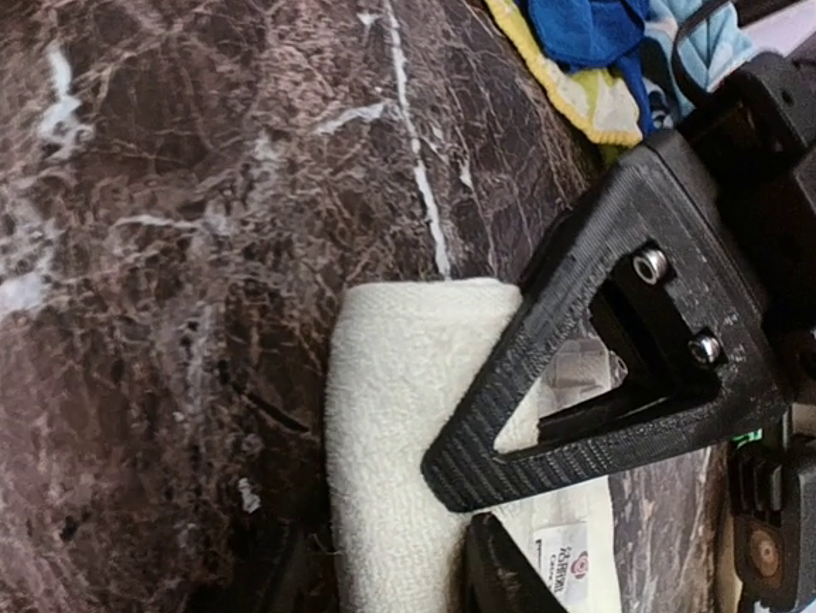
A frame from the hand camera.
From the camera's view, relative to the white towel at (413, 343), the label at (560, 545) is on the right.
Along the image's vertical axis, the white towel at (413, 343) is displaced from the label at (560, 545) in this direction: up.
